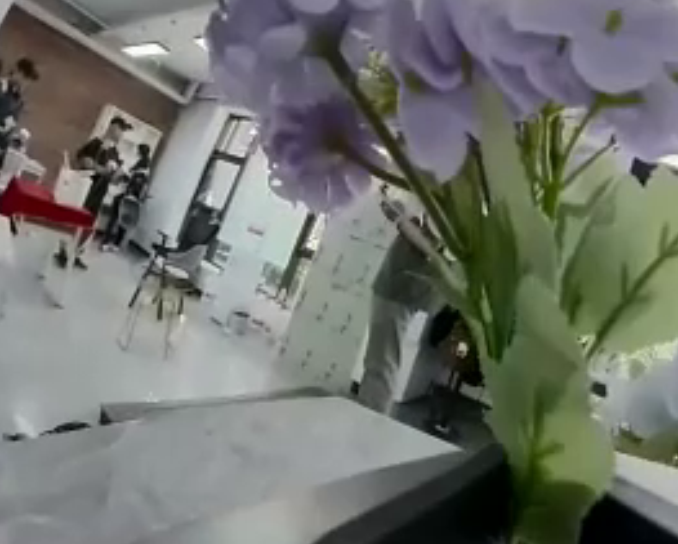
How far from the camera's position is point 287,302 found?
16.067 feet

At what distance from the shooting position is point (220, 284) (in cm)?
523.1

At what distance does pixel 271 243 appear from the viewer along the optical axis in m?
5.29

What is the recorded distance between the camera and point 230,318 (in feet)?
16.26

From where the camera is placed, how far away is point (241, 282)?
5.14 meters

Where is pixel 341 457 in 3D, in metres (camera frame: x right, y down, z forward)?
(-0.010, 0.258, 0.550)

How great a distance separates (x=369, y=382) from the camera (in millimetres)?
1886

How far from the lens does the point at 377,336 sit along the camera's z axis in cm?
186.9

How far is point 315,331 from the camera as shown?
3703mm

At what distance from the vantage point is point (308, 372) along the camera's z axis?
3.69 m
